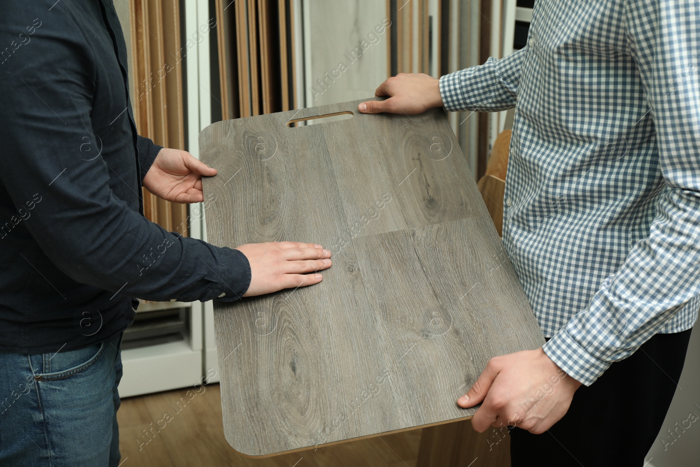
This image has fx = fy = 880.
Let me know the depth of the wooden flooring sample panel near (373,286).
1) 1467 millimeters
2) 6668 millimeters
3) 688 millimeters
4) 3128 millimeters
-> 1) 1467 millimeters
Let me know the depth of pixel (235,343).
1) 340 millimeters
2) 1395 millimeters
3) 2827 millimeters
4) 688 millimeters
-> 2) 1395 millimeters
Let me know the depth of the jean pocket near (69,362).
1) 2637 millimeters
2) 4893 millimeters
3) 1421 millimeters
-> 3) 1421 millimeters
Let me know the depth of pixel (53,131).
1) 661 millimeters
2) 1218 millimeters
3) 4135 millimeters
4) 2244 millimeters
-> 2) 1218 millimeters
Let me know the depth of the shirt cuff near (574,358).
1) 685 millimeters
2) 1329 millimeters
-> 2) 1329 millimeters
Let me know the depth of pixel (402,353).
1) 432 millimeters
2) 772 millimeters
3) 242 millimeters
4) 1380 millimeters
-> 4) 1380 millimeters
